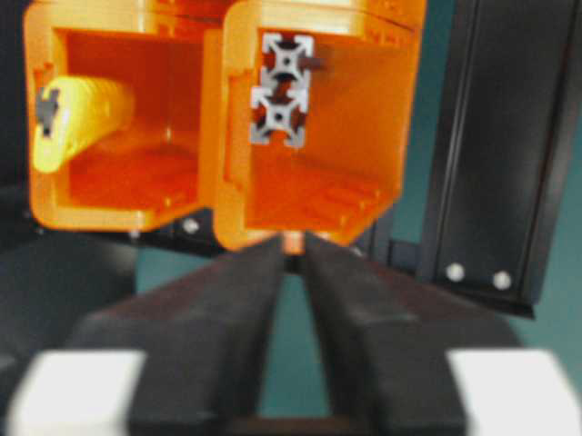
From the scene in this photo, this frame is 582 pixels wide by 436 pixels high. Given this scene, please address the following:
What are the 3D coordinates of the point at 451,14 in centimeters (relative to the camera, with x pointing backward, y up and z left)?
(-36.6, 13.1, -10.1)

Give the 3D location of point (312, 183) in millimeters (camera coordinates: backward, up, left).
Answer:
(-364, 27, -15)

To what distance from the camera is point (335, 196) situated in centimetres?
33.7

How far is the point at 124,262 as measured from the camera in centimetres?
63.1

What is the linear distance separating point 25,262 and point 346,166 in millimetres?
279

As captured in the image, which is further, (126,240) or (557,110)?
(126,240)

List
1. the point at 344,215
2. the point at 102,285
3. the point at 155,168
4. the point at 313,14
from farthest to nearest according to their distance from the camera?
1. the point at 102,285
2. the point at 155,168
3. the point at 344,215
4. the point at 313,14

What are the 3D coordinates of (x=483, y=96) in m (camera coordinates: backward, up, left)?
(-0.368, 0.081, -0.122)

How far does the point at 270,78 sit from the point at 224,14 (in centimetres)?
12.0

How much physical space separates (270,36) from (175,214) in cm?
12.0

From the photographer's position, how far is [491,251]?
0.388 metres

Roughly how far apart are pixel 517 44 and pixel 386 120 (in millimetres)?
89

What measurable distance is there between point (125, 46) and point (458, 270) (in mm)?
258

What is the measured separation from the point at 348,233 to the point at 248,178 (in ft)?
0.195

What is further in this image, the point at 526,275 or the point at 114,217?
the point at 526,275

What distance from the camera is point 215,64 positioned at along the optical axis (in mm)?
262

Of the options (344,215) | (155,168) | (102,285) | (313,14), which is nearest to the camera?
(313,14)

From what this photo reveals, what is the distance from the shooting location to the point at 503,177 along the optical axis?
14.79 inches

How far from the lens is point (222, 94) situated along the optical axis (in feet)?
0.803

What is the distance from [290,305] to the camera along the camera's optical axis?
50.7cm

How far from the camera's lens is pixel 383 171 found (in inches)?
15.29

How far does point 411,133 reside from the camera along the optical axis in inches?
15.40
